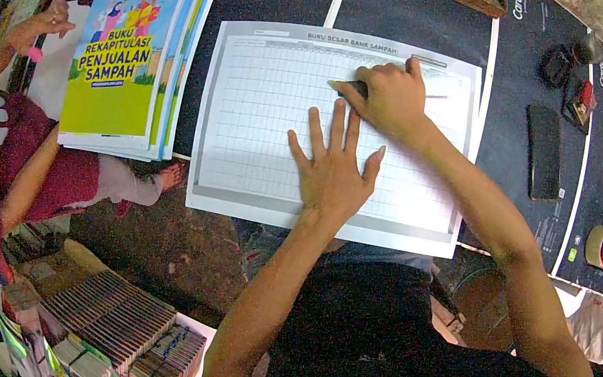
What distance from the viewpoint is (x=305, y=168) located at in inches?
16.32

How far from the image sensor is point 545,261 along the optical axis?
0.394m

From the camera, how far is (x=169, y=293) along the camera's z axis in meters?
1.330

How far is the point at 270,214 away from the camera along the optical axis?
43.7 cm

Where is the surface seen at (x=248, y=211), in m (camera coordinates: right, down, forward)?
(-0.083, 0.035, 0.437)

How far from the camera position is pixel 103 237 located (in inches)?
50.87

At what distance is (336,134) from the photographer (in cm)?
40.6

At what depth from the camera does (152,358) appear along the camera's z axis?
89.8cm

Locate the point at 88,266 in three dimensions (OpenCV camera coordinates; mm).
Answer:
(-1172, 402, 1203)

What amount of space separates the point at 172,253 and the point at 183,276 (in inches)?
5.26

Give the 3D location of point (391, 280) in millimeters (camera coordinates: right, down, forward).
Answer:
(161, 163, 475)

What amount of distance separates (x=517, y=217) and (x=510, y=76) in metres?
0.264

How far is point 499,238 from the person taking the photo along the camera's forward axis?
1.036ft

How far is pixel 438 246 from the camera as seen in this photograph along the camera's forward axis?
410 millimetres
